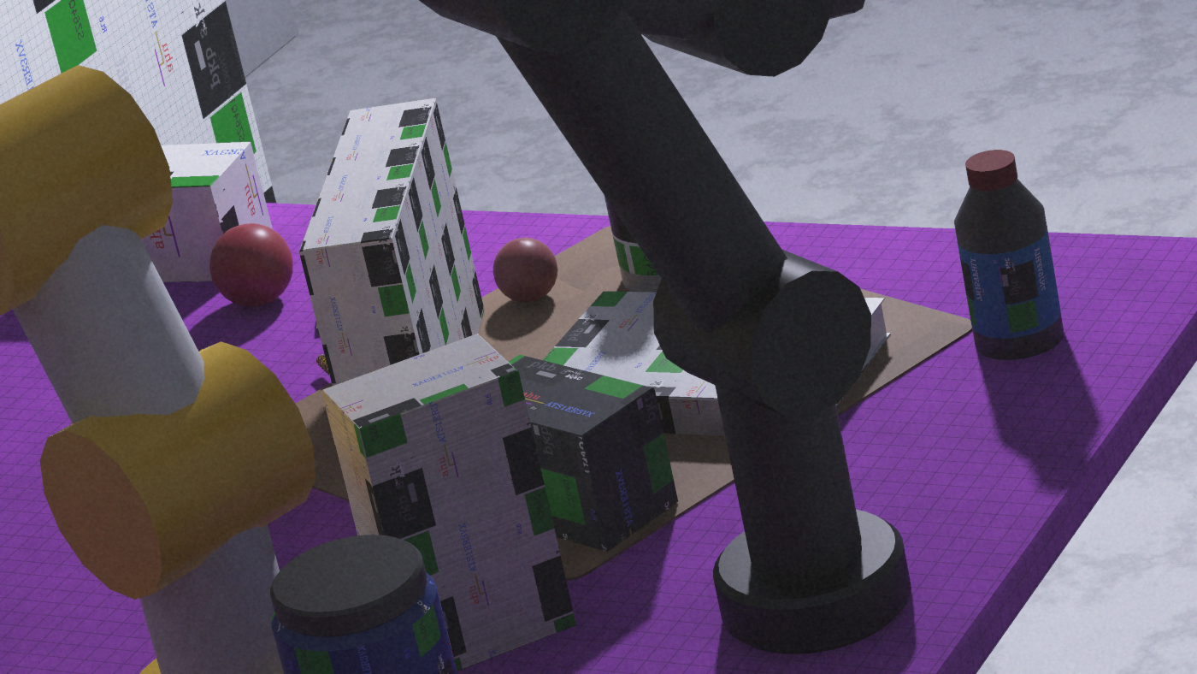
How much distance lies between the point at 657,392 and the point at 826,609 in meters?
0.309

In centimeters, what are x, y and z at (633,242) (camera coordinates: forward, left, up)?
(262.9, -2.3, 6.2)

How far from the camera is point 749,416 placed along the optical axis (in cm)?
216.3

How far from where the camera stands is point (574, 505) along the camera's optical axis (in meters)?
2.345

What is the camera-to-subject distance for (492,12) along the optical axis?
197.4 cm

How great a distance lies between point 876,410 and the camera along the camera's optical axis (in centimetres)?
244.1

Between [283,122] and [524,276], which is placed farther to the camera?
[283,122]

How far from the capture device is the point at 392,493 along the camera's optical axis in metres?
2.203

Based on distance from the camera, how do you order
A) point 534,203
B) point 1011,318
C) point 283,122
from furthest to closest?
point 283,122 → point 534,203 → point 1011,318

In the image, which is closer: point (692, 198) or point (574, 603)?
point (692, 198)

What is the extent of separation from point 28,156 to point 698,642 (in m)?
0.460

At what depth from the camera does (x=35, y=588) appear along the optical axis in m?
2.445

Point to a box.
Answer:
(389, 244)

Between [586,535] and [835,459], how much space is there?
21.8 centimetres

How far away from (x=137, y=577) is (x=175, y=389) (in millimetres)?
102

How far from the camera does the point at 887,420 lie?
2427mm

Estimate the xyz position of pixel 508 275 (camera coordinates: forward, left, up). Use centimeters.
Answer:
(264.7, 5.9, 4.0)

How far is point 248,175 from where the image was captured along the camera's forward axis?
281.9 cm
